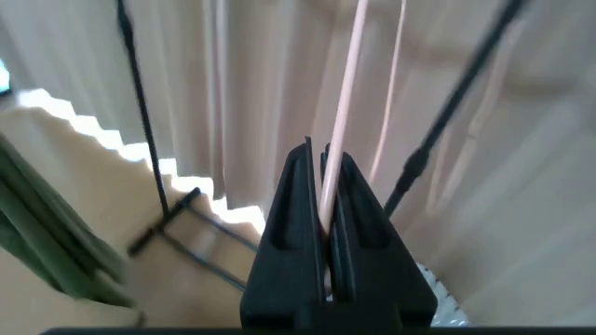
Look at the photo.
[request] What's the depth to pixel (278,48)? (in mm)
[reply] I'd estimate 734 mm.
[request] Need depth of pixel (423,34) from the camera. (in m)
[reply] 0.596 m.
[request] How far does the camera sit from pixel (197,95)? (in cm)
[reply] About 94.4 cm from the camera.
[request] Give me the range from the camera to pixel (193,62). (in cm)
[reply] 85.6 cm from the camera.
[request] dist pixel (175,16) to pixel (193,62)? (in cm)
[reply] Somewhere around 14.0 cm.
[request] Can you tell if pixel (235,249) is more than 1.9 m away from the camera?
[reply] nope
